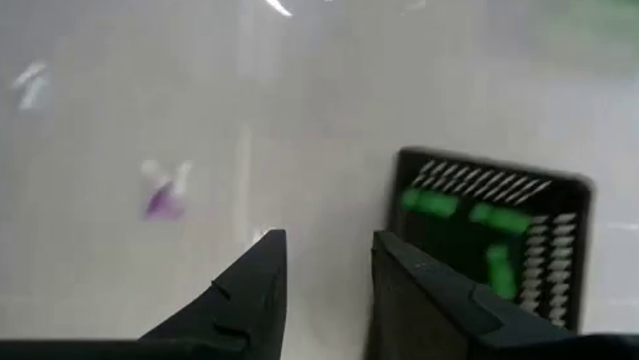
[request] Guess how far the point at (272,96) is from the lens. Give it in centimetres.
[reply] Roughly 31.0 cm
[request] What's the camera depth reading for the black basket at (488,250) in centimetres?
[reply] Roughly 28.1 cm
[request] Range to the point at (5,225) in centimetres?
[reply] Roughly 29.6 cm
